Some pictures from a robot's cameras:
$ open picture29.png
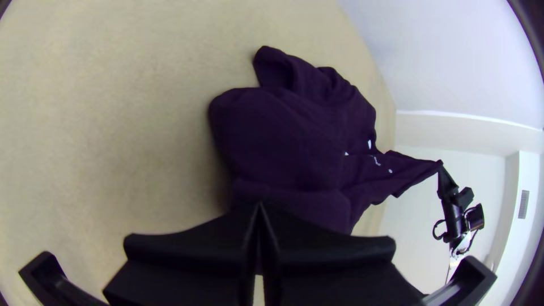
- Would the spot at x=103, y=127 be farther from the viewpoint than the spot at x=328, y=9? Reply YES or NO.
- NO
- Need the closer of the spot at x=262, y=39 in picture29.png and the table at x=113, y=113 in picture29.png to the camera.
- The table at x=113, y=113 in picture29.png
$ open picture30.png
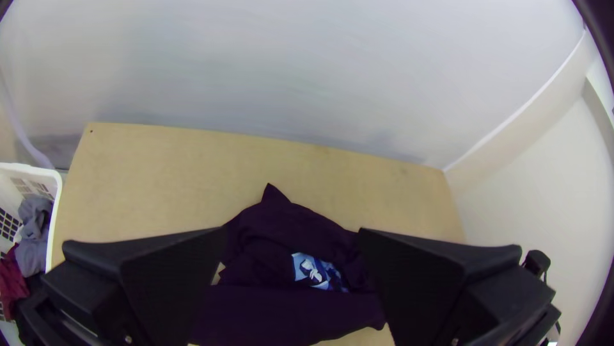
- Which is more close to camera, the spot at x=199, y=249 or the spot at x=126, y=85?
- The spot at x=199, y=249
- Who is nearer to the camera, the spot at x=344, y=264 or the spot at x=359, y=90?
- The spot at x=344, y=264
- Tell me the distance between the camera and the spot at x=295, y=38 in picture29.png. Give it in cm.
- Roughly 23.6 centimetres
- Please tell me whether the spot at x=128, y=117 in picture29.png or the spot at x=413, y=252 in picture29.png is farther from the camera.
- The spot at x=413, y=252 in picture29.png
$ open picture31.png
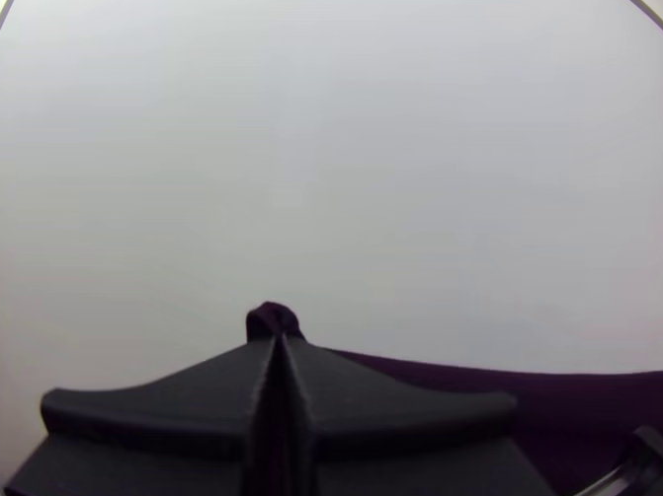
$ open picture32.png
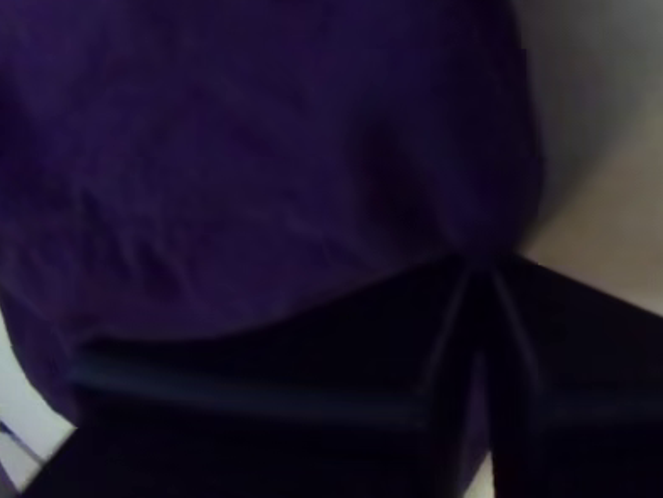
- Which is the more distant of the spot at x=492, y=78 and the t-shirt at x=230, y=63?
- The t-shirt at x=230, y=63
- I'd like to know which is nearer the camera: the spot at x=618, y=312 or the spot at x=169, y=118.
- The spot at x=618, y=312
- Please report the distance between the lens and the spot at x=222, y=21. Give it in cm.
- Roughly 11.9 centimetres
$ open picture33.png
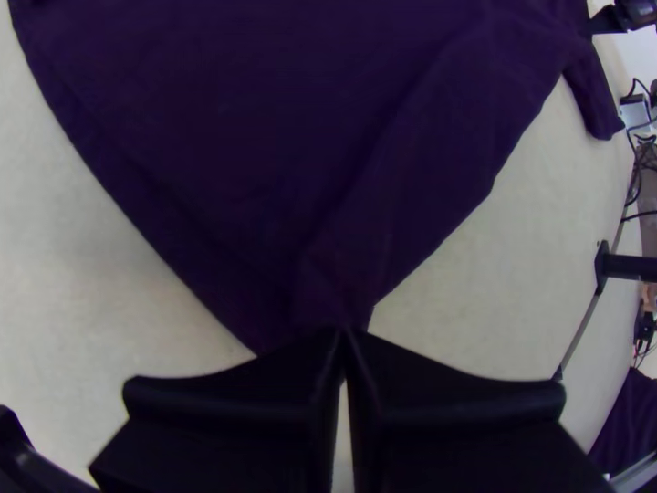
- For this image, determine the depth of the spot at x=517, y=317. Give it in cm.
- Roughly 19.9 centimetres
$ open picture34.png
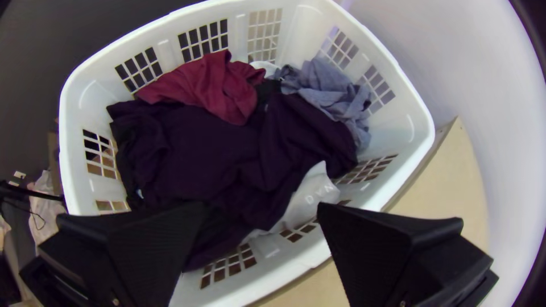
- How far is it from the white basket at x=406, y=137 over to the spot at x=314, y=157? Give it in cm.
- Roughly 19.1 centimetres
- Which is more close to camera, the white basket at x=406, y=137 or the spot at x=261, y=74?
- The white basket at x=406, y=137
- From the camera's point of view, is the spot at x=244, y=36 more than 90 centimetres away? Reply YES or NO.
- NO
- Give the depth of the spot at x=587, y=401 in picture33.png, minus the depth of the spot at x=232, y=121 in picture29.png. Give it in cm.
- 14.6 centimetres
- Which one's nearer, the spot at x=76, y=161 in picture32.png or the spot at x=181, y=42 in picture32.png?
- The spot at x=181, y=42 in picture32.png
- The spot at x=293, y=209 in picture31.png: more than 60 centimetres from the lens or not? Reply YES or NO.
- NO
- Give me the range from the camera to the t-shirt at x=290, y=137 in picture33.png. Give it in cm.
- Roughly 13.5 centimetres
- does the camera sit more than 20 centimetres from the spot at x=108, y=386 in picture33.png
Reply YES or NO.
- NO
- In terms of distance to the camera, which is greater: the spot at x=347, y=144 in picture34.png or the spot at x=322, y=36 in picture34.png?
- The spot at x=322, y=36 in picture34.png
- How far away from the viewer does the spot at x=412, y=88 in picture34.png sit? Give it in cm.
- Roughly 26.3 centimetres
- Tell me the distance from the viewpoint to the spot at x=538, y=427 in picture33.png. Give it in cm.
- Roughly 3.6 centimetres
